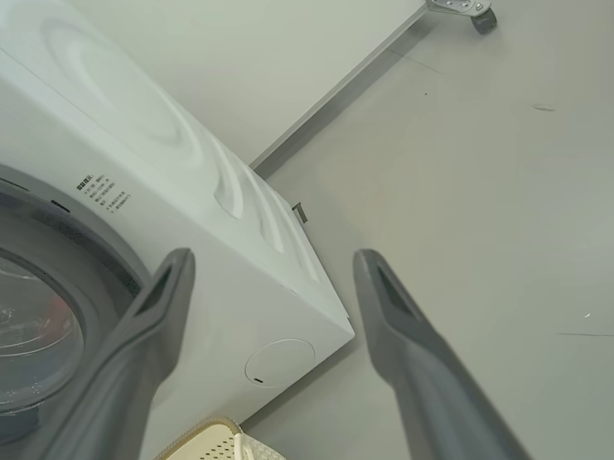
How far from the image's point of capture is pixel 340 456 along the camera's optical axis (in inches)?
21.14

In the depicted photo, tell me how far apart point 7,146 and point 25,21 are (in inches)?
6.69

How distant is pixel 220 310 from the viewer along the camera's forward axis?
502 millimetres

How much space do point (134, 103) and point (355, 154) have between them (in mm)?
551

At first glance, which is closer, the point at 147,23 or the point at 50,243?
the point at 50,243

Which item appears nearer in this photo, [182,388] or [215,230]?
[215,230]

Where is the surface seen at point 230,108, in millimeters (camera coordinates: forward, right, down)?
(983, -189, -295)

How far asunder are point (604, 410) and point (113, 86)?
2.128 feet

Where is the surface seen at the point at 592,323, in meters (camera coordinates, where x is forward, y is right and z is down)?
(0.464, 0.306, 0.101)

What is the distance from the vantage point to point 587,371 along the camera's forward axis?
0.438 metres

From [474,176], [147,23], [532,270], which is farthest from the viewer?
[147,23]

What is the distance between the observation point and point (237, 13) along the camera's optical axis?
2.896ft

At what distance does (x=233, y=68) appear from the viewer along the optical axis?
937 millimetres

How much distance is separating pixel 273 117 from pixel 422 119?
0.358 meters

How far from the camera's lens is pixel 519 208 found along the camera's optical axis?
0.610m

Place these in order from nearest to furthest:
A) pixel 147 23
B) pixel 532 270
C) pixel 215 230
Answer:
pixel 215 230 < pixel 532 270 < pixel 147 23

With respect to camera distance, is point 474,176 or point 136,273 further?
point 474,176

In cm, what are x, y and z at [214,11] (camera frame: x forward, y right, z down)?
(86.6, -20.1, -46.6)

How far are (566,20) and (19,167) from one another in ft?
2.953

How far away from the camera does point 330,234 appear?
2.748ft

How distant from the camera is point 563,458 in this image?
15.81 inches

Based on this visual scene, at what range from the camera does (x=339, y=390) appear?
1.981 ft

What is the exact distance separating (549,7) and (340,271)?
63.9 cm
